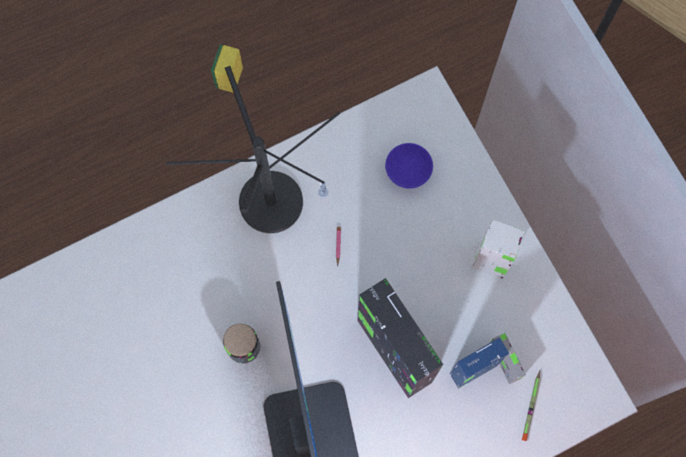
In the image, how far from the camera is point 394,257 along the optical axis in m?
2.412

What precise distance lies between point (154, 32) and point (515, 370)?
1823mm

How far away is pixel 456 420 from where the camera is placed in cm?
232.4

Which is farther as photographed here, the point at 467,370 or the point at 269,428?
the point at 269,428

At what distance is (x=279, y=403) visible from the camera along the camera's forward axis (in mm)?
2323

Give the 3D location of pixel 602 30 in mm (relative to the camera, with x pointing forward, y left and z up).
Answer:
(3332, -761, 581)

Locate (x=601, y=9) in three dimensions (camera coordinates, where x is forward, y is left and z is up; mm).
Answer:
(3580, -813, 690)

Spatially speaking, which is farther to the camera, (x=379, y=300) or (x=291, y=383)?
(x=291, y=383)

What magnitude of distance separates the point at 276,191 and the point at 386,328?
19.07 inches

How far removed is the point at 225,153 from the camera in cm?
345.8

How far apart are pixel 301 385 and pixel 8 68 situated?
6.605 feet

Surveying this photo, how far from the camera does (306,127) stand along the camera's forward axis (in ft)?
11.416

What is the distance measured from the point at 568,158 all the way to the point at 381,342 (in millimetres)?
694

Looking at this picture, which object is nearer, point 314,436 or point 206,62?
point 314,436

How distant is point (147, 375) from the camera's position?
7.701ft

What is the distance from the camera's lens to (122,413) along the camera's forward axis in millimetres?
2327

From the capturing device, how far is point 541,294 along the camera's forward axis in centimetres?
239.1
